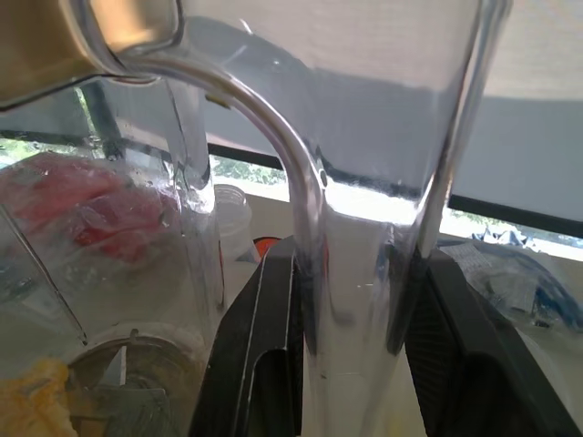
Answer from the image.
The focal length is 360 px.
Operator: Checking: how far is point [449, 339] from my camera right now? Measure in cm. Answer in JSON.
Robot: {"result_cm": 6.3}
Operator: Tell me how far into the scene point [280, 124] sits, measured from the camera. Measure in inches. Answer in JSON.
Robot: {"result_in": 2.7}
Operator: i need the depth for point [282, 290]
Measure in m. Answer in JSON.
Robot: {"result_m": 0.067}
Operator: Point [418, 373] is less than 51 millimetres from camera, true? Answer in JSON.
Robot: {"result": false}
